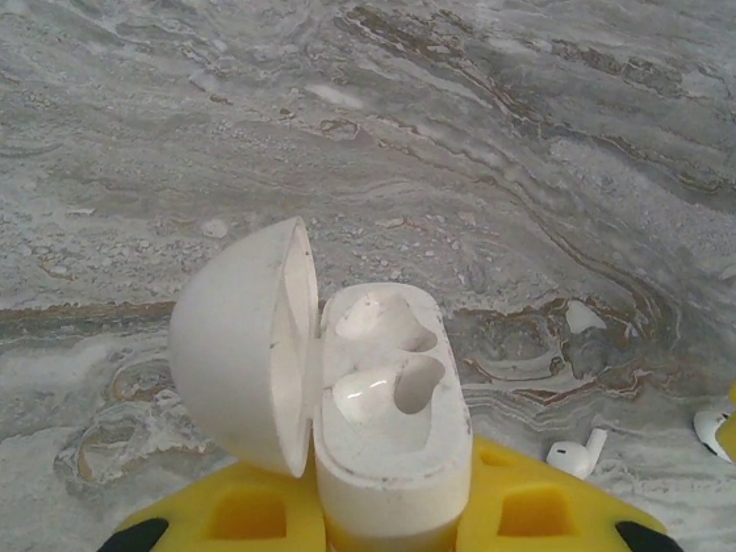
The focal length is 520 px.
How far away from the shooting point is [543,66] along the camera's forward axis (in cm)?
36.5

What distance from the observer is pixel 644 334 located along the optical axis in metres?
0.256

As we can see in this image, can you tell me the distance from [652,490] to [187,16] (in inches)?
13.40

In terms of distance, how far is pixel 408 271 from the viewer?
0.241 meters

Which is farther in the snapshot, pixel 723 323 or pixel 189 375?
pixel 723 323

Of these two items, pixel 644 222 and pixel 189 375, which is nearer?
pixel 189 375

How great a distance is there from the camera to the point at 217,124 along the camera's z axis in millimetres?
260

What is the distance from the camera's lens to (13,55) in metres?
0.252

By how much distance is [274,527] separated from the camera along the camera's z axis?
0.235 feet

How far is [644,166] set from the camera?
13.07 inches

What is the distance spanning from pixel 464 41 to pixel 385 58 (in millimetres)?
70

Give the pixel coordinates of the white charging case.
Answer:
(383, 406)

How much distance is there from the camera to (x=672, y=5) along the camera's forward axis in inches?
18.98

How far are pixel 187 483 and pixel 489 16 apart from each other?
0.372 metres

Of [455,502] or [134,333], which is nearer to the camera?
[455,502]

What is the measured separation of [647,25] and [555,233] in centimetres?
29.7

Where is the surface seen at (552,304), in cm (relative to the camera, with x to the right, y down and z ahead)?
(9.1, 1.4, 25.2)

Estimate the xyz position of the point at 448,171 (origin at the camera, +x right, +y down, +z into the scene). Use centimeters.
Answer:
(4.5, -5.8, 28.3)
